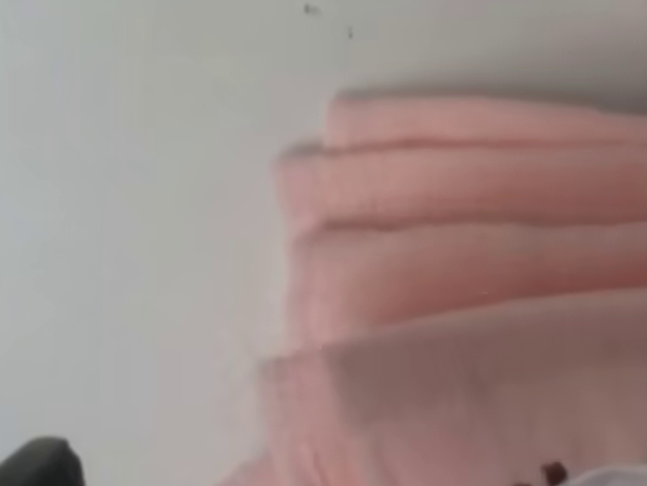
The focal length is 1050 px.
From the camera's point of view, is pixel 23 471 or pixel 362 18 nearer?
pixel 23 471

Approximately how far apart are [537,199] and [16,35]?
0.098m

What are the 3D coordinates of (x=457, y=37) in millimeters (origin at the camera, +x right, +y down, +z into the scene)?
(25, -38, 190)

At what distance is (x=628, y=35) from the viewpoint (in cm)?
19.4

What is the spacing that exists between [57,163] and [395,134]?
0.201ft

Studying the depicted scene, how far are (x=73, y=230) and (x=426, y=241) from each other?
6.5 cm

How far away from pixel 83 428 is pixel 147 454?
1.3 cm

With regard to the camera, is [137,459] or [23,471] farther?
[137,459]

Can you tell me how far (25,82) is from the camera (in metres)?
0.185

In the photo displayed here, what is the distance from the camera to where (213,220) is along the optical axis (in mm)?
195

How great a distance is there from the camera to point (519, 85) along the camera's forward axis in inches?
7.68

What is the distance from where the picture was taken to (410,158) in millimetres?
198

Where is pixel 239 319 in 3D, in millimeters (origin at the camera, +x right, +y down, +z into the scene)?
(-16, 14, 201)

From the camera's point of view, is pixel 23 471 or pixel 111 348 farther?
pixel 111 348

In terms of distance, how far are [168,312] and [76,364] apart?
19 mm

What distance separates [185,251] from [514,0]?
0.076m

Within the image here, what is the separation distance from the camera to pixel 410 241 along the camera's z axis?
19.8cm

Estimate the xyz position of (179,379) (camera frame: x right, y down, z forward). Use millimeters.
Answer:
(-27, 26, 203)

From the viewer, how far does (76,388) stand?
0.201 metres

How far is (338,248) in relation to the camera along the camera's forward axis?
0.657 ft

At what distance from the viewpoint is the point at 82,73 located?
18.6 cm
